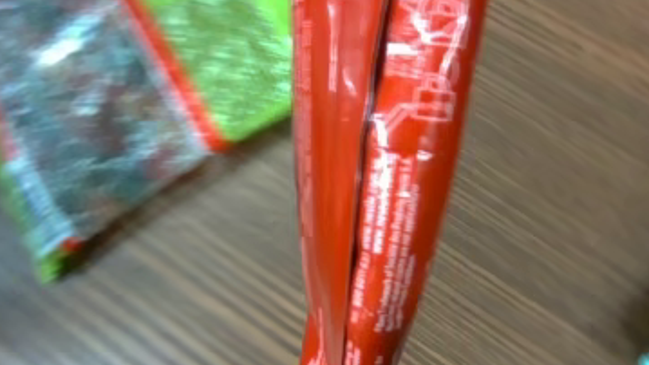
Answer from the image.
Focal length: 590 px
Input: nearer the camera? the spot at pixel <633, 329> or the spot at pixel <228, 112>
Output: the spot at pixel <633, 329>
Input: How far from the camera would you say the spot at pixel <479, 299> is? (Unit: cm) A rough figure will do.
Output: about 21 cm
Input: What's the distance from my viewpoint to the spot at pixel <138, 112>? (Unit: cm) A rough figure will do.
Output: about 24 cm
